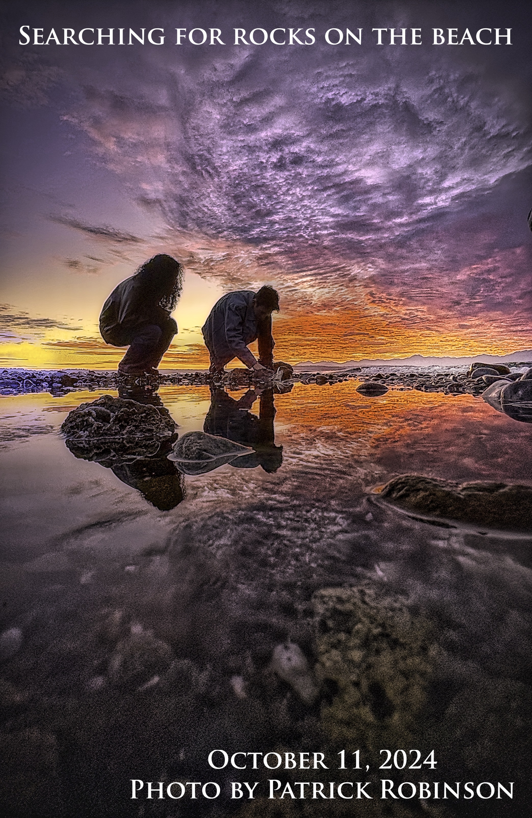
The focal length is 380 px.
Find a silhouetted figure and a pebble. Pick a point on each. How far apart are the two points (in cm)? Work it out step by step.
Silhouetted figure: at (144, 314), depth ~ 327.0 cm
Pebble: at (294, 671), depth ~ 46.4 cm
Gap in the image plane ~ 156.4 cm
Depth gap = 327.0 - 46.4 = 280.6 cm
Total distance = sqrt(gap in the image plane**2 + depth gap**2) = sqrt(156.4**2 + 280.6**2) = 321.2 cm
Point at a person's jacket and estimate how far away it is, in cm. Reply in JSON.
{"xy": [235, 328], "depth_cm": 315.6}
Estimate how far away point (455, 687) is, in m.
0.449
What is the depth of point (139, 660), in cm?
47.2
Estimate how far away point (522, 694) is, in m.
0.444
